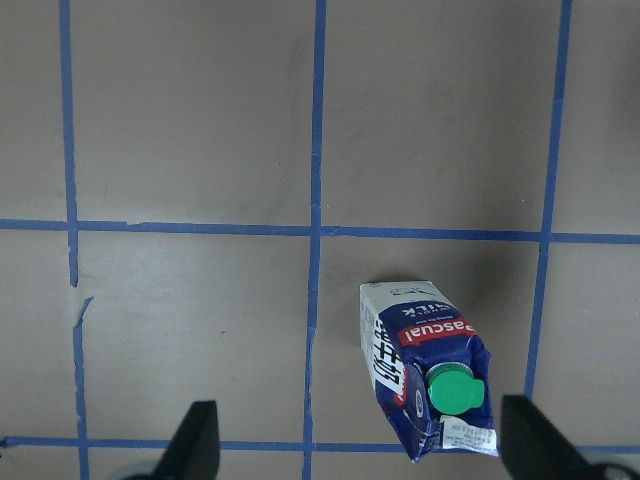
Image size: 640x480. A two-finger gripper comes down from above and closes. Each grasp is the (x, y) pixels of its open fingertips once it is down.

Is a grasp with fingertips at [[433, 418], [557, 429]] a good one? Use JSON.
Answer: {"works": false, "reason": "finger_hits_object"}

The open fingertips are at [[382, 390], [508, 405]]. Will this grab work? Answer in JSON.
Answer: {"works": true}

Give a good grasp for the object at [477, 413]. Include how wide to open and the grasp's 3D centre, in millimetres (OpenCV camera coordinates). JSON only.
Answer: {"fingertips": [[386, 425], [493, 371]], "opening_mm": 83, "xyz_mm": [81, 109, 320]}

